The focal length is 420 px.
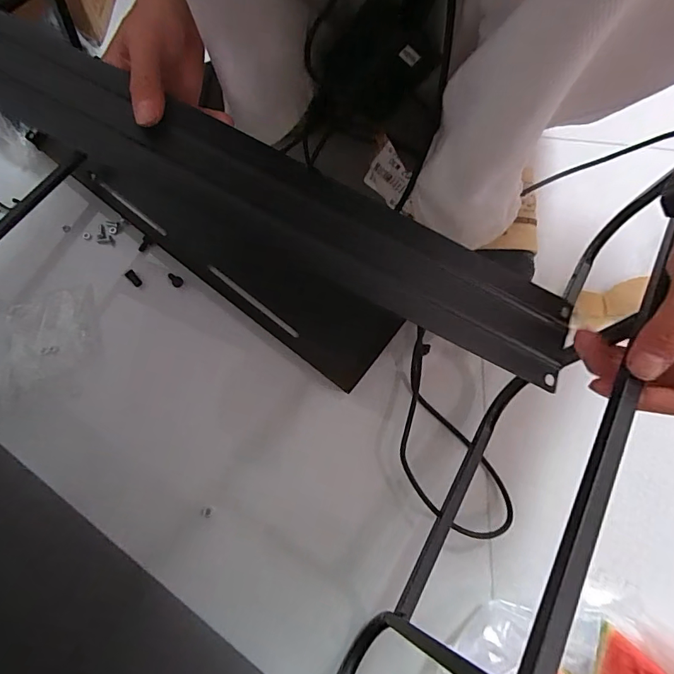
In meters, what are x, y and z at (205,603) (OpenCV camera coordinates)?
(-0.115, 0.227, 0.359)

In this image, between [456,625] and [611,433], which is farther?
[456,625]

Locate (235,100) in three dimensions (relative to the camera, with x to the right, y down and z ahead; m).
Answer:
(-0.084, -0.194, 0.322)

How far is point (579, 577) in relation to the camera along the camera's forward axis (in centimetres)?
22.0

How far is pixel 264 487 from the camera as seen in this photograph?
0.40 meters

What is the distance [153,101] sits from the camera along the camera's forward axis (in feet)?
0.83

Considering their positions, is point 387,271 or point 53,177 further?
point 53,177

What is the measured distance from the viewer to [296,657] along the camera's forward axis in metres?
0.36

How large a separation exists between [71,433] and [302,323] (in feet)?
0.85

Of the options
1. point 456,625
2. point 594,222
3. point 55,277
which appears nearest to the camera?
point 456,625

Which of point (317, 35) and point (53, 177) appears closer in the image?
point (317, 35)

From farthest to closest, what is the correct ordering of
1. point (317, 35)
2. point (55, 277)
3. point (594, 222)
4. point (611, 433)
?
1. point (594, 222)
2. point (55, 277)
3. point (317, 35)
4. point (611, 433)

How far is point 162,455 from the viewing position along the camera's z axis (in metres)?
0.41

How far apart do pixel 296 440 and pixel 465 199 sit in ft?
0.87

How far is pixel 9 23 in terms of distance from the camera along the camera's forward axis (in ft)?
0.89

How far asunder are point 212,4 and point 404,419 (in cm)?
37.9

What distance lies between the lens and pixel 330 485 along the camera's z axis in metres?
0.41

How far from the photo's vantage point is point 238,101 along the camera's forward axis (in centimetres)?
32.4

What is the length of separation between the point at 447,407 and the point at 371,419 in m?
0.08

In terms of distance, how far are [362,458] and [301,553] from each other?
0.10 metres

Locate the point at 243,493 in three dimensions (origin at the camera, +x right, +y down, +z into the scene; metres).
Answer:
(-0.091, 0.148, 0.395)

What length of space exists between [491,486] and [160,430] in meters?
0.33

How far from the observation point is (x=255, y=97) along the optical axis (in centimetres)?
33.8
